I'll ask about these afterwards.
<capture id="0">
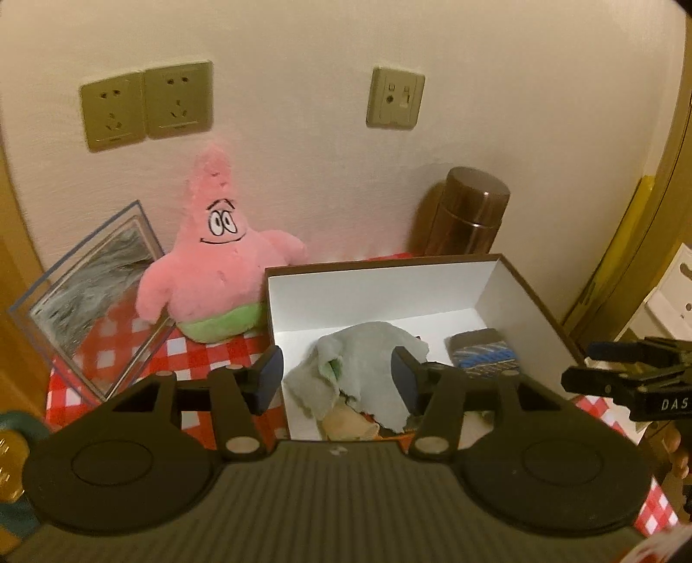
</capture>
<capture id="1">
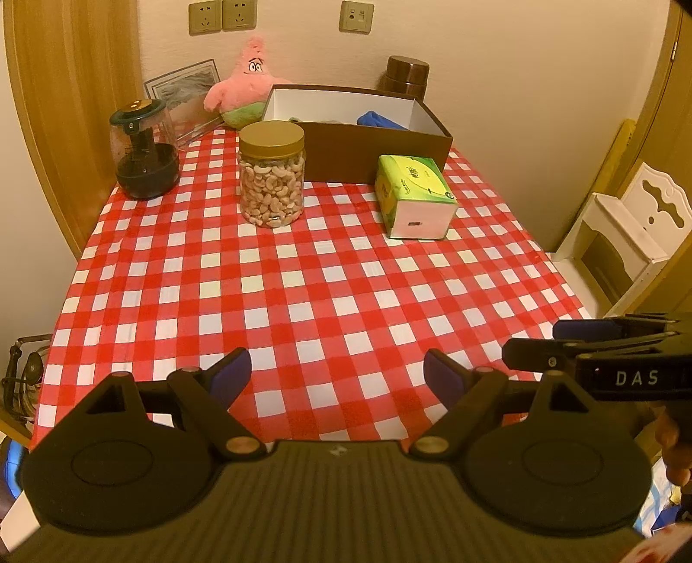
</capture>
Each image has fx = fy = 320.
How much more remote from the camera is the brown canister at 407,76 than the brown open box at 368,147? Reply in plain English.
It's 6.4 in deeper.
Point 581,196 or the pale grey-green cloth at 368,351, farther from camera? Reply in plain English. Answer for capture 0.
The more distant is point 581,196.
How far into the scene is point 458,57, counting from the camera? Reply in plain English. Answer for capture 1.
Close to 30.2 in.
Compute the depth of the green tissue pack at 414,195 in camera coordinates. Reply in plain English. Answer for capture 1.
It's 17.3 in away.
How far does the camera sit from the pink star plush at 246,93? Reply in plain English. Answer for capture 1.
The pink star plush at 246,93 sits about 24.7 in away.
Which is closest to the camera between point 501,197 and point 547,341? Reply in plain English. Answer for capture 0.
The closer one is point 547,341.
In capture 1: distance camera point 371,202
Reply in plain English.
It's 21.8 in away.
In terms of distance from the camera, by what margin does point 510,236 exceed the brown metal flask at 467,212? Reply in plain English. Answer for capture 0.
My estimate is 11.2 in.
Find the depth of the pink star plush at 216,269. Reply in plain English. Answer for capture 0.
About 13.4 in from the camera.
